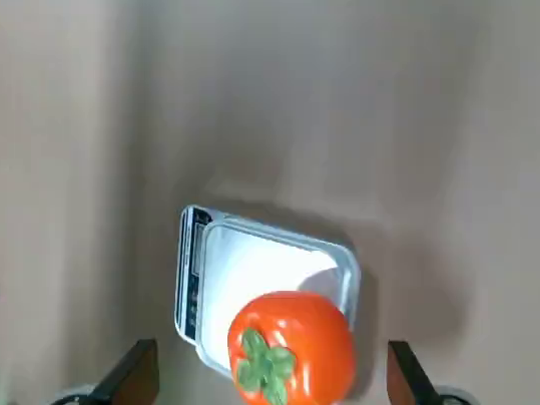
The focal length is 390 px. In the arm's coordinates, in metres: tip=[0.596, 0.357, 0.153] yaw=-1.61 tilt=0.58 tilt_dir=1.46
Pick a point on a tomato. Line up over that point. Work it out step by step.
Tomato: pixel (292, 357)
Going straight down, the gripper lands at: (402, 268)
Gap right in the picture ≈ -0.032 m
Gap up in the picture ≈ -0.037 m
Picture right, in the arm's axes = (cos(yaw), sin(yaw)) = (cos(-1.61), sin(-1.61)) = (-0.039, -0.999)
Picture up, in the arm's axes = (-sin(yaw), cos(yaw)) = (0.999, -0.039)
Move = gap right × picture right + gap up × picture up = -0.032 × (-0.039, -0.999) + (-0.037) × (0.999, -0.039) = (-0.036, 0.033) m
Target = tip + move = (0.596, 0.357) + (-0.036, 0.033) = (0.560, 0.390) m
Distance to move = √((-0.036)² + 0.033²) = 0.049 m
Already lined up (within 0.02 m)? 0.049 ≥ 0.02, so no
